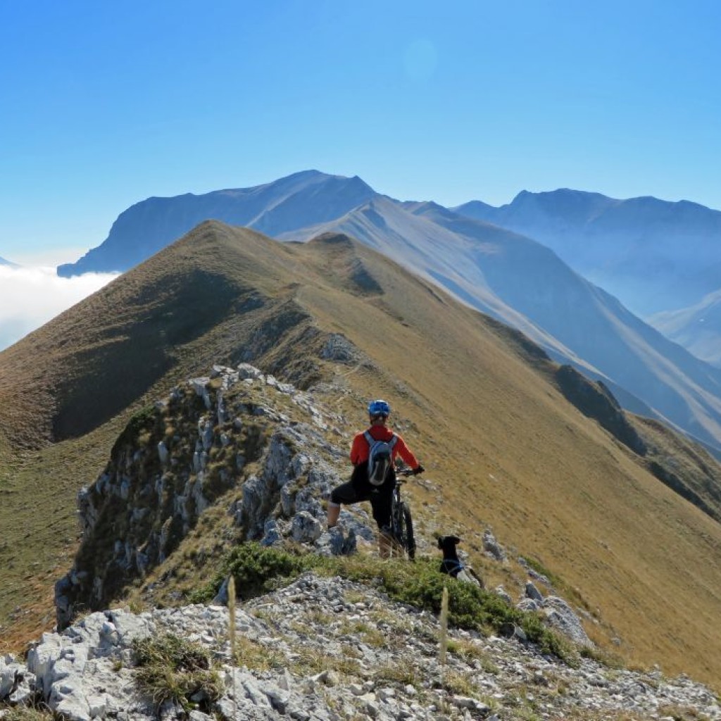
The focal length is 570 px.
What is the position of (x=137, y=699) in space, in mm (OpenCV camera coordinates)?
(-2414, 3673, 6223)

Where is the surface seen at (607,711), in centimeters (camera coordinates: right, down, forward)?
(394, 560, 916)

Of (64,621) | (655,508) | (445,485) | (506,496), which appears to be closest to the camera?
(64,621)

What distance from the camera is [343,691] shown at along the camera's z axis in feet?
24.9

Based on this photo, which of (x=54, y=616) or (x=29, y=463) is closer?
(x=54, y=616)

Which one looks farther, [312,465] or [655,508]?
[655,508]

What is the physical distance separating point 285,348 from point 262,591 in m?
43.3

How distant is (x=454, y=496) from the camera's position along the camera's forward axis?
2884 cm

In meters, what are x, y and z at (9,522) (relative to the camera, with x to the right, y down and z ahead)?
(-26.98, 12.48, 44.16)

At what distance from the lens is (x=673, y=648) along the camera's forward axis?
31.5 m

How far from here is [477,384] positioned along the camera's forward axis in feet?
257

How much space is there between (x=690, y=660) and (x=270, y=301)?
5994 centimetres

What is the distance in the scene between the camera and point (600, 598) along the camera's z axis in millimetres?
31344

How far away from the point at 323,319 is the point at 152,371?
24.0m

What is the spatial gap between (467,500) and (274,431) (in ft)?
39.3

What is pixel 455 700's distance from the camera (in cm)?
812

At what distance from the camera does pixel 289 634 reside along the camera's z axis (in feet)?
31.3

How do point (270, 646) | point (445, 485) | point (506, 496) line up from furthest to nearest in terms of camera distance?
point (506, 496) → point (445, 485) → point (270, 646)

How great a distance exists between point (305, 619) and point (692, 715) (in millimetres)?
6681

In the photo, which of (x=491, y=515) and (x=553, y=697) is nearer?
(x=553, y=697)

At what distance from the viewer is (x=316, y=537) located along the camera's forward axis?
16531 mm

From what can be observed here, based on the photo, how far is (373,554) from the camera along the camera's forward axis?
15.0 meters

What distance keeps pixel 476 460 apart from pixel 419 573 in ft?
106
